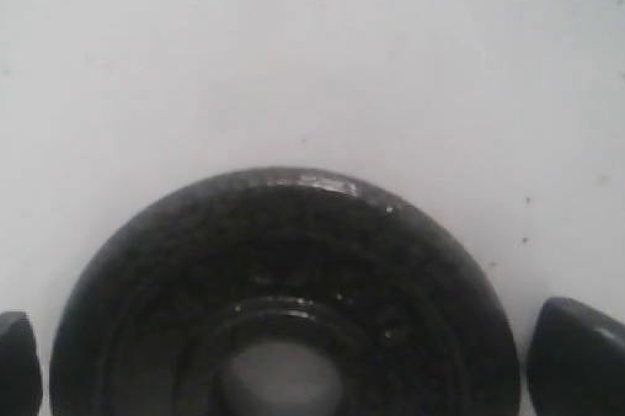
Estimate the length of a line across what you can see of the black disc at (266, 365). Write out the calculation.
Physical size ≈ 9.6 cm
Endpoints: (52, 365), (518, 365)
Apparent size = 518 - 52 = 466 px
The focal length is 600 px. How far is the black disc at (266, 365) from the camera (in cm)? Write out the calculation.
Depth = focal length × physical size / apparent size = 600 × 9.6 / 466 = 12.4 cm
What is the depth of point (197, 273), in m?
0.12
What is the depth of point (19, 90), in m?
0.13
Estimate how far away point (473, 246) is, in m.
0.13
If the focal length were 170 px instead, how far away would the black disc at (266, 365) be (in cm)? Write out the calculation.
Depth = focal length × physical size / apparent size = 170 × 9.6 / 466 = 3.5 cm
